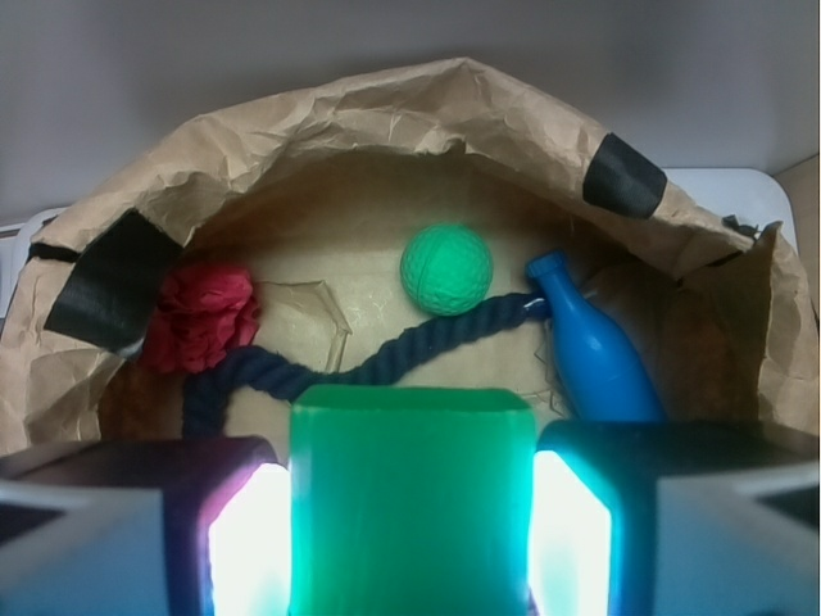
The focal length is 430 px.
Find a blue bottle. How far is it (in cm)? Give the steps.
Pixel: (593, 358)
Edges: (554, 360), (622, 328)
Apparent span = √((622 − 554)² + (360 − 328)²) = 75 px
Real span ≈ 3.1 cm
Depth = focal length × real span ÷ apparent span = 430 × 3.1 ÷ 75 = 17.8 cm
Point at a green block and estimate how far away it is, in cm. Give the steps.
Pixel: (412, 501)
Edges: (291, 500), (531, 500)
Apparent span = 531 − 291 = 240 px
Real span ≈ 3.9 cm
Depth = focal length × real span ÷ apparent span = 430 × 3.9 ÷ 240 = 7.0 cm
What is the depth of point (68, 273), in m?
0.105
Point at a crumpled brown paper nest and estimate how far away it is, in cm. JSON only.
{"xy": [385, 114], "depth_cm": 12.3}
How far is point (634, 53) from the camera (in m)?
0.124
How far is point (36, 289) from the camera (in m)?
0.103
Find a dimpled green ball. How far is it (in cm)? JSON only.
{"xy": [445, 267], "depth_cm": 17.6}
